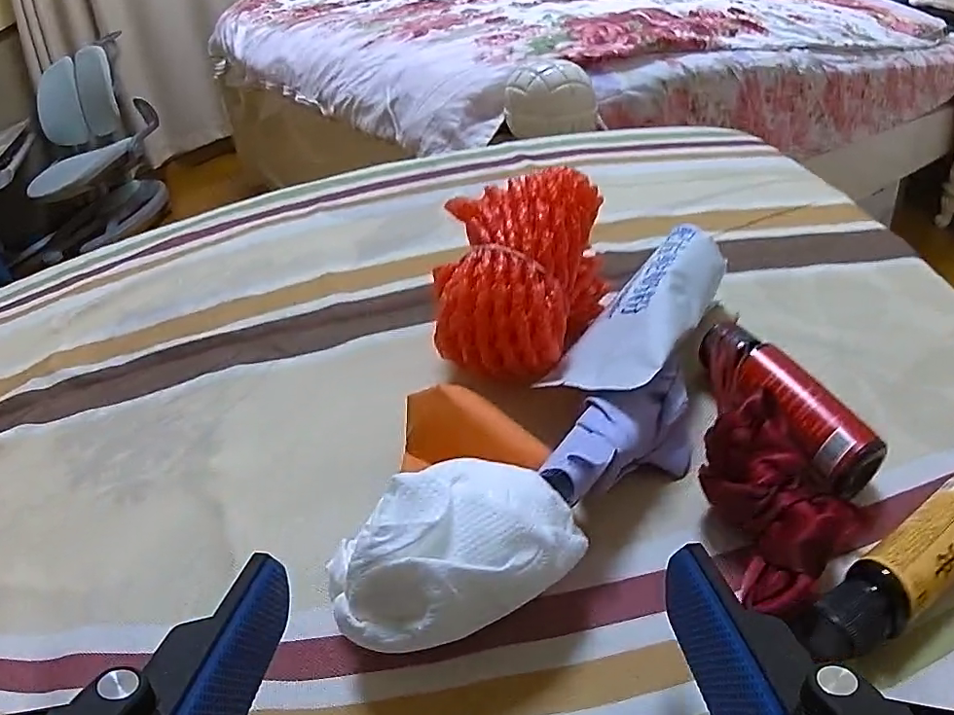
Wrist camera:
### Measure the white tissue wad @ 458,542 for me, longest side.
2.2 in

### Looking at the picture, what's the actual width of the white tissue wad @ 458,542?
1.4 in

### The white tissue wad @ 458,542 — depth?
4.5 in

